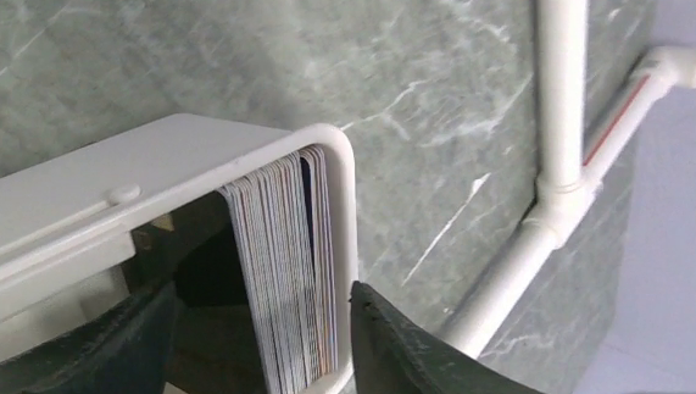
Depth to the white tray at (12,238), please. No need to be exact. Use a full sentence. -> The white tray at (12,238) is at a depth of 95 millimetres.
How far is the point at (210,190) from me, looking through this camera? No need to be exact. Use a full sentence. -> From where the picture was taken, the point at (210,190) is about 114 millimetres away.
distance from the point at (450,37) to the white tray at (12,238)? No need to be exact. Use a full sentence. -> A straight line from the point at (450,37) to the white tray at (12,238) would be 232 millimetres long.
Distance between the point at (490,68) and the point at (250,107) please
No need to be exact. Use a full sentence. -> The point at (490,68) and the point at (250,107) sit about 176 millimetres from each other.
